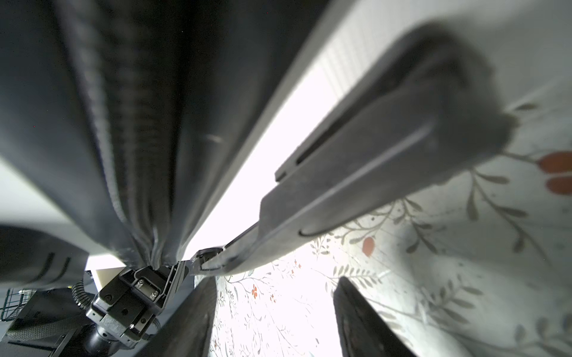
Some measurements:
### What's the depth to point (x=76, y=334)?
25 centimeters.

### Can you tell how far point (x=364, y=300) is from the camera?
8 centimeters.

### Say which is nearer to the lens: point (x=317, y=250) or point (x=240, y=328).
Point (x=317, y=250).

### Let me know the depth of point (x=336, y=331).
13 centimeters.

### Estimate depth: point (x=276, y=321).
20 centimeters.

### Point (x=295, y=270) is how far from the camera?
17 centimeters.

